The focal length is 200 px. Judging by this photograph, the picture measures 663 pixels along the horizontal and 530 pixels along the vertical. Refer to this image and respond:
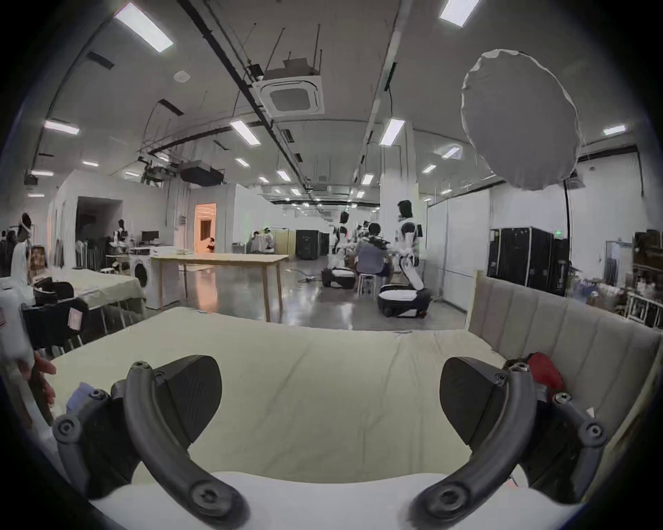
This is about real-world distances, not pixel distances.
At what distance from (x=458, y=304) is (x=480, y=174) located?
25.857ft

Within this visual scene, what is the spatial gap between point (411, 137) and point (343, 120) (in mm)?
2308

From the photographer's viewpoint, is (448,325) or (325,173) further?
(325,173)

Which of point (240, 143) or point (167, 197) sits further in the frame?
point (240, 143)

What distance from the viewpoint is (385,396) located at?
0.536 metres

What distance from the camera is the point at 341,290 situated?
376.4cm

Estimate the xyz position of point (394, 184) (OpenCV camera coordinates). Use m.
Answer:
(1.936, -2.512, 5.528)

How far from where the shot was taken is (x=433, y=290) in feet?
10.992

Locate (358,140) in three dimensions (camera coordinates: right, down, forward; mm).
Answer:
(1059, -4888, 6611)

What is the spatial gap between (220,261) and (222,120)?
5.695 m

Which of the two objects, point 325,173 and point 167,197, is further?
point 325,173

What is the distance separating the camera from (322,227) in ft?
26.452

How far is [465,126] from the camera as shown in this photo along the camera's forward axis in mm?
887

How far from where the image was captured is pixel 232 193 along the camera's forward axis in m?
6.328

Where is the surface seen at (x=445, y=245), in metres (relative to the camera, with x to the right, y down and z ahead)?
(1.964, -0.343, 3.012)

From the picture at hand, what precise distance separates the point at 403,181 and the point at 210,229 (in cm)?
735.5

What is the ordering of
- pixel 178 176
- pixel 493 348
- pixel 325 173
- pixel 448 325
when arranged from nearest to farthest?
pixel 493 348, pixel 448 325, pixel 178 176, pixel 325 173

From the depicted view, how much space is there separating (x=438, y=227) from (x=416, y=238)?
131.4 centimetres

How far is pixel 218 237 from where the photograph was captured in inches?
257.74

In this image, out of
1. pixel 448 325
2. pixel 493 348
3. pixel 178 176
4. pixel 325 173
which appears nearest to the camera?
pixel 493 348

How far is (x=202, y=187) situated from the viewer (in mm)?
6323

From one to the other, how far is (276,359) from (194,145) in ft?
29.252

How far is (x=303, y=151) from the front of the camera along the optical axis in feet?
25.309
